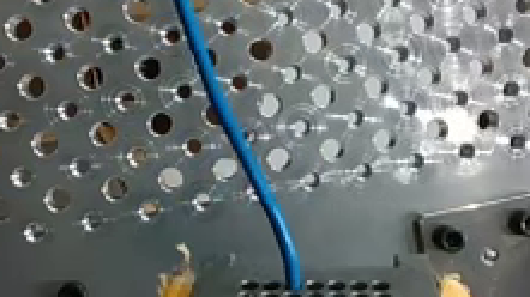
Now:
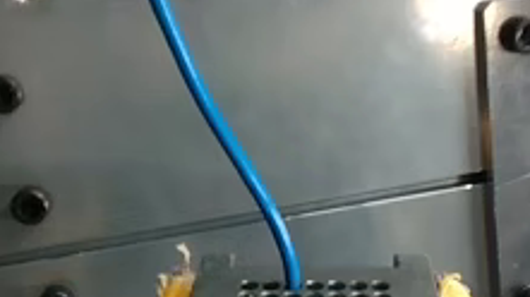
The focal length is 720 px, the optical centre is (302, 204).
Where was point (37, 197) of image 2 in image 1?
out of view
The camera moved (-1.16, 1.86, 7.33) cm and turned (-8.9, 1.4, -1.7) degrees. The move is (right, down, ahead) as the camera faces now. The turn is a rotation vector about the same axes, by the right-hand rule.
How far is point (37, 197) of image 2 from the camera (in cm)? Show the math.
Match in image 1: out of view, so can't triangulate
Estimated depth: about 19.6 cm
